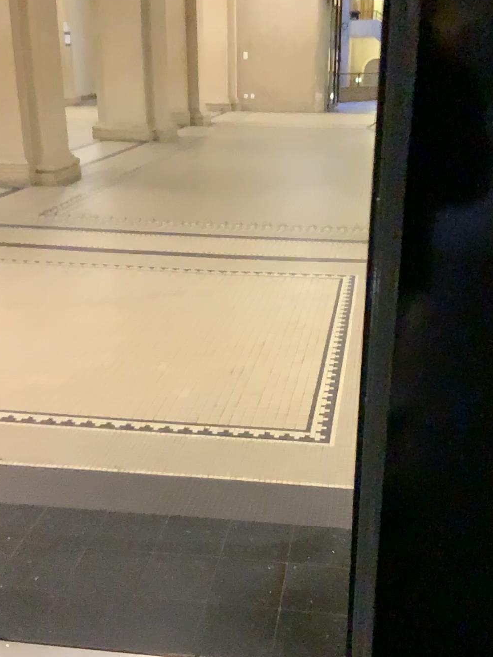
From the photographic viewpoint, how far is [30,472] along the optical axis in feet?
9.03

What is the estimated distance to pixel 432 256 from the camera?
107cm

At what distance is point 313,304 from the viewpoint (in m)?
4.57

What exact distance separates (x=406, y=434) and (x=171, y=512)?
1535mm

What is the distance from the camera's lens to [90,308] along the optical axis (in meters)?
4.55

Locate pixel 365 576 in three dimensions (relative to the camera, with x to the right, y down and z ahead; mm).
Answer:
(237, 495, 1549)

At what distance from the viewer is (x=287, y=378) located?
11.6ft

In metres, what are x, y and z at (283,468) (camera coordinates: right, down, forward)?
(0.13, 0.50, 2.78)

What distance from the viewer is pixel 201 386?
11.4 feet

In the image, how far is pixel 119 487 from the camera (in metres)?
2.66

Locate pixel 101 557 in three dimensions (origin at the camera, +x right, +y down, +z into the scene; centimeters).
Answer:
(-42, 67, 228)

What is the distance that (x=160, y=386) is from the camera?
3.49 m

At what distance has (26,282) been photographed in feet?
16.5

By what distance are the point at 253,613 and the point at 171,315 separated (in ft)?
8.36
